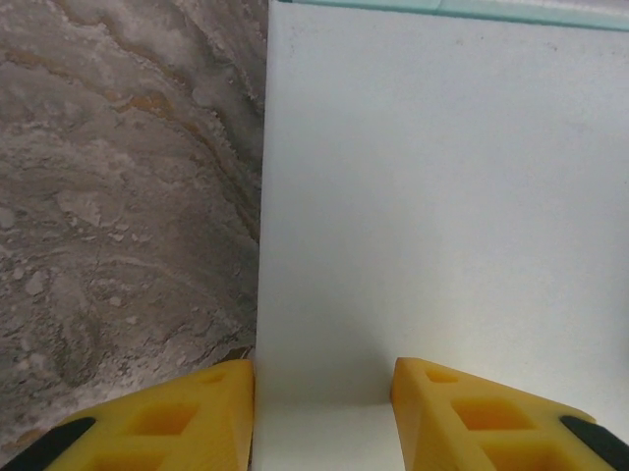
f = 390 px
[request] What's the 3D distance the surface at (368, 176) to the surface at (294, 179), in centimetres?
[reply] 2cm.
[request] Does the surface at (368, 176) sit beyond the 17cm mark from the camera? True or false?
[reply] False.
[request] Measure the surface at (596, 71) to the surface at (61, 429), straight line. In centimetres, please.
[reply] 14cm.
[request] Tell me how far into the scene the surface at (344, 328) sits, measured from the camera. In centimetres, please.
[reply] 9cm.
